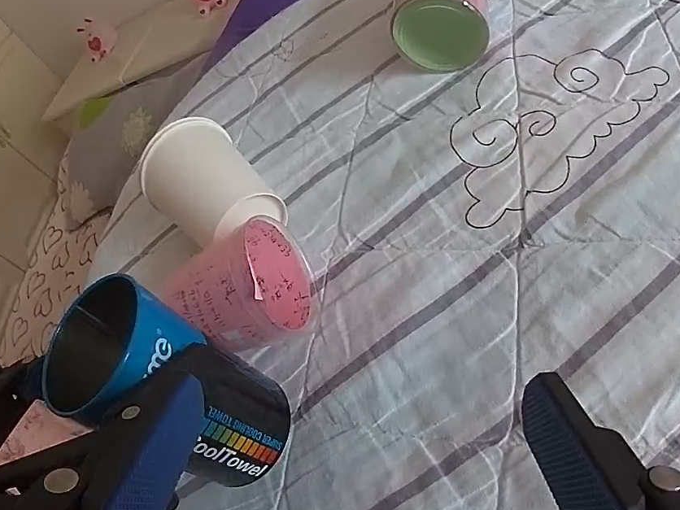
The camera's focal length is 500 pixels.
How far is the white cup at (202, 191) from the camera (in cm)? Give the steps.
True span ~ 5.9 cm
Opposite edges: (169, 219), (244, 158)
Apparent span = sqrt((244 - 169)**2 + (219 - 158)**2) = 97 px
Depth = focal length * true span / apparent span = 500 * 5.9 / 97 = 30.4 cm
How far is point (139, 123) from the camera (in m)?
1.135
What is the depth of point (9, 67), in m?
1.613
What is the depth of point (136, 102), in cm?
117.2
